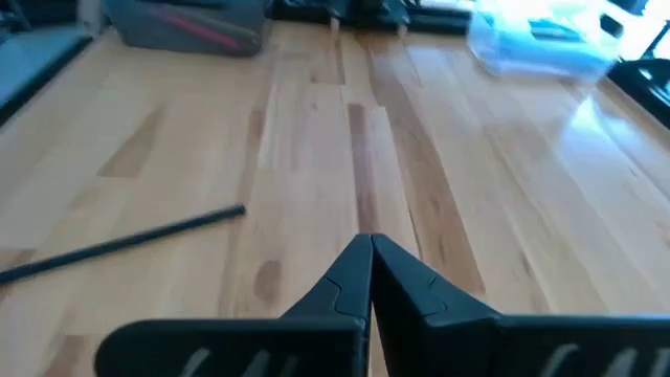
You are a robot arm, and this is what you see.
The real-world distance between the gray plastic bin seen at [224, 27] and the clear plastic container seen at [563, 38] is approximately 439 mm.
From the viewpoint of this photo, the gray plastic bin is 400 mm away.
